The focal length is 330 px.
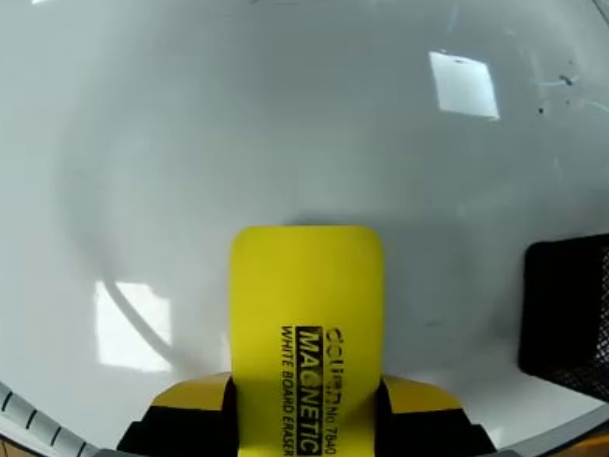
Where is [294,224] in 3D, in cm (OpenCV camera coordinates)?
(-0.4, -0.2, 14.1)

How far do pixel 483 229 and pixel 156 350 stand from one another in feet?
0.545

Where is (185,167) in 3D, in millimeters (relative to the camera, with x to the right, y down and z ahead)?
(-54, -28, 140)

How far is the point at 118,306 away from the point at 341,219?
0.109 metres

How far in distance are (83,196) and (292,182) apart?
0.344ft

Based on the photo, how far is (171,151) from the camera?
0.141 m

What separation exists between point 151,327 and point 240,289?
61 millimetres

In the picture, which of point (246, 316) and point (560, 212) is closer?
point (246, 316)

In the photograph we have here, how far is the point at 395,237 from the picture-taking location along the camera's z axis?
143 millimetres

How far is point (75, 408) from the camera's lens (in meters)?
0.121

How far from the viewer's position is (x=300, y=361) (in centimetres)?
9.5

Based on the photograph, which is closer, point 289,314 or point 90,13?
point 289,314

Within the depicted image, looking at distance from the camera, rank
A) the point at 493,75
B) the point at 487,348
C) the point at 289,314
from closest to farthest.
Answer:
the point at 289,314, the point at 487,348, the point at 493,75

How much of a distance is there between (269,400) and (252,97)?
130mm

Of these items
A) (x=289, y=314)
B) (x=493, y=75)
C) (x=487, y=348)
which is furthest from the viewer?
(x=493, y=75)

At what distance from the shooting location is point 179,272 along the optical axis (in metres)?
0.134

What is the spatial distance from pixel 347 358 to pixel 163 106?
0.456 ft

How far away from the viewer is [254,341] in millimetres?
97

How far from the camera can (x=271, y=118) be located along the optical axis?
0.479 feet

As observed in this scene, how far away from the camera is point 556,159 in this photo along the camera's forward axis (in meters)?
0.156

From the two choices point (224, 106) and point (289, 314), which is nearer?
point (289, 314)

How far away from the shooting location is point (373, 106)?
15.0 cm

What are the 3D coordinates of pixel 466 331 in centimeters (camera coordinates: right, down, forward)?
(7.9, 5.0, 13.9)
